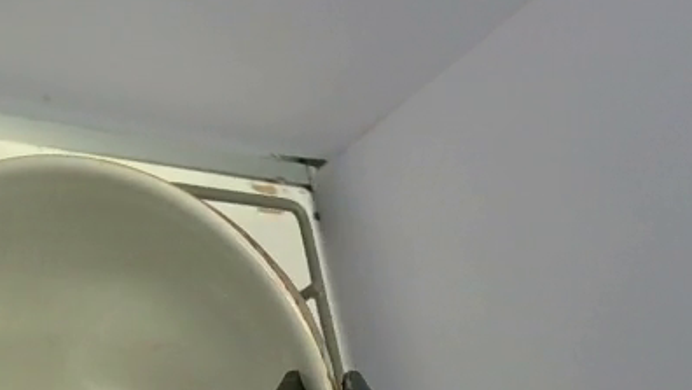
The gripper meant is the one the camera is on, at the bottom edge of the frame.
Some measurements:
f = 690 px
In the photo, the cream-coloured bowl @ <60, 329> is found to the left of the gripper.
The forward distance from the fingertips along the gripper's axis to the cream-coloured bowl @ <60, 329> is 2 cm.
